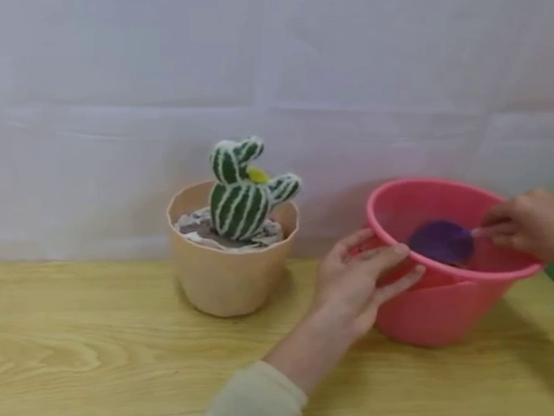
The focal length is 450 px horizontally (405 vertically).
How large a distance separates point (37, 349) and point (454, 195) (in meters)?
0.584

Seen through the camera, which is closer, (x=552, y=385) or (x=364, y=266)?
(x=364, y=266)

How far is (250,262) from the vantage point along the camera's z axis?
528 mm

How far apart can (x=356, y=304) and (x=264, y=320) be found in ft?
0.683

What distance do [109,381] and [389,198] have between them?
451 millimetres

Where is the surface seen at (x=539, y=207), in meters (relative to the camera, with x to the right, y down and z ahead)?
(0.270, 0.000, 0.503)

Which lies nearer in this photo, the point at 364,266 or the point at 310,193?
the point at 364,266

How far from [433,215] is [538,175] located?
19.4cm

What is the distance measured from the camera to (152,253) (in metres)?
0.699

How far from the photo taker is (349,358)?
0.587 meters

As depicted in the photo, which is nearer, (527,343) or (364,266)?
(364,266)

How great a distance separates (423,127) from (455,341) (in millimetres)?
324

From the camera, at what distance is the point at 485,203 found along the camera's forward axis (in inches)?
24.75

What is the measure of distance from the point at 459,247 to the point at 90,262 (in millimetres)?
550

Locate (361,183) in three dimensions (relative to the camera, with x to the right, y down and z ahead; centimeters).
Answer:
(12.1, -3.9, 67.9)

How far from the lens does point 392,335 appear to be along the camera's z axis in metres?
0.615

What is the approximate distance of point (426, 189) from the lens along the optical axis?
25.14 inches

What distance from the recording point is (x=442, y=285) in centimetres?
50.6

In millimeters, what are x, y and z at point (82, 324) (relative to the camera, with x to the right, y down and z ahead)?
(-257, 170, 563)

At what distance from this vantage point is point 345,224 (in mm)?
706

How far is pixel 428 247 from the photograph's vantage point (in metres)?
0.707
